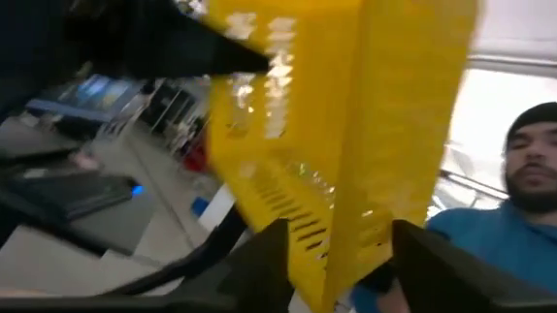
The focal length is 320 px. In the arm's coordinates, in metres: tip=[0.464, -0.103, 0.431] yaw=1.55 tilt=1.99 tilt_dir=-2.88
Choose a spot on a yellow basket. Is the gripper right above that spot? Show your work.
Yellow basket: at (367, 40)
Going straight down, the gripper lands at: (342, 232)
Error right in the image ≈ -0.022 m (measured in the arm's xy plane; from this camera angle, the point appears right of the landing spot)
Error up in the image ≈ -0.032 m (measured in the arm's xy plane; from this camera angle, the point appears above the landing spot)
Image right, in the arm's axes = (cos(yaw), sin(yaw)) = (cos(1.55), sin(1.55)) = (0.021, 1.000)
Image up, in the arm's axes = (-sin(yaw), cos(yaw)) = (-1.000, 0.021)
Move = error right × image right + error up × image up = -0.022 × (0.021, 1.000) + (-0.032) × (-1.000, 0.021) = (0.032, -0.023) m
Target = tip + move = (0.464, -0.103) + (0.032, -0.023) = (0.496, -0.126) m
Distance to move = √(0.032² + (-0.023)²) = 0.039 m
Lined up (within 0.02 m)? 0.039 ≥ 0.02, so no
